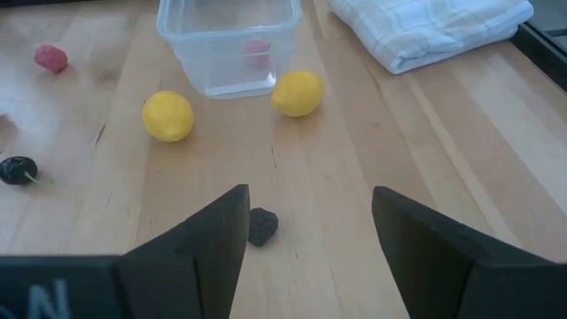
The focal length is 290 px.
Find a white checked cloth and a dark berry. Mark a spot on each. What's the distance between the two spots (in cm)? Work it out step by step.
White checked cloth: at (414, 32), depth ≈ 30.8 cm
Dark berry: at (264, 221), depth ≈ 21.0 cm
Gap across the image ≈ 23.7 cm
Depth gap = 30.8 - 21.0 = 9.8 cm
Distance = √(gap across the image² + depth gap²) = √(23.7² + 9.8²) = 25.6 cm
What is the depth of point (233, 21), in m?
0.364
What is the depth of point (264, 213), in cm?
21.3
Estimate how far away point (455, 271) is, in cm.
6.1
